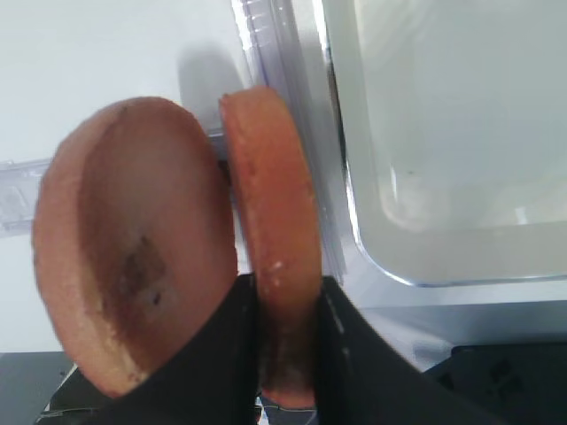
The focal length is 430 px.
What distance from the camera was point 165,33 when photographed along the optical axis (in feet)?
0.552

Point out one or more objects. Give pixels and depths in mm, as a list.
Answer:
- tomato slice (269, 195): 98 mm
- tray (426, 282): 175 mm

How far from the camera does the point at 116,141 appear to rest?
0.119 metres

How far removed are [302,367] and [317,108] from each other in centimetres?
10.1

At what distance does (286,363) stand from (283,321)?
0.039 feet

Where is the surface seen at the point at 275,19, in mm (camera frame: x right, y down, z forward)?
(-3, -63, 158)

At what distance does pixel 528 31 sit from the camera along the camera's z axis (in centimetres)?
14.5

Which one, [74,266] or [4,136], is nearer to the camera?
[74,266]

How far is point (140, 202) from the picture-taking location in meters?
0.125

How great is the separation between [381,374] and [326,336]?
2.1 centimetres

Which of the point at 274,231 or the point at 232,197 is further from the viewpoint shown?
the point at 232,197

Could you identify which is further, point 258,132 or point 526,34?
point 526,34

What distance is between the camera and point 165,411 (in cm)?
6.0

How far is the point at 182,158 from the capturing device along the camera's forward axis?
15.0 cm

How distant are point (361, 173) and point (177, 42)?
8.9 cm

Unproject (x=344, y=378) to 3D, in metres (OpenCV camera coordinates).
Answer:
(0.010, 0.030, 0.071)

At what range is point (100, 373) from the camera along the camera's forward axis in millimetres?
114

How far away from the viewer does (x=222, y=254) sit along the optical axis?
0.556ft
